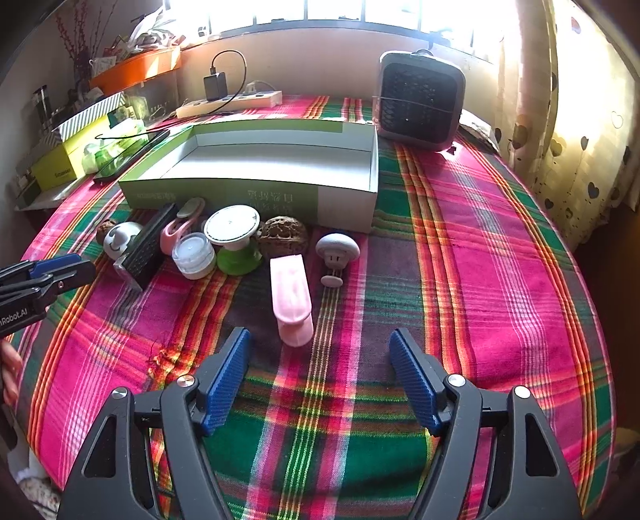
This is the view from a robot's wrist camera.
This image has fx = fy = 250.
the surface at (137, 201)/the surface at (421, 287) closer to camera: surface at (421, 287)
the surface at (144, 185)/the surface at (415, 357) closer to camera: surface at (415, 357)
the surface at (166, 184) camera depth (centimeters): 16.9
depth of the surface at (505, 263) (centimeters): 15.9
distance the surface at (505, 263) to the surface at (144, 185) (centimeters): 31.8
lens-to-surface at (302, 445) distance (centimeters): 8.9
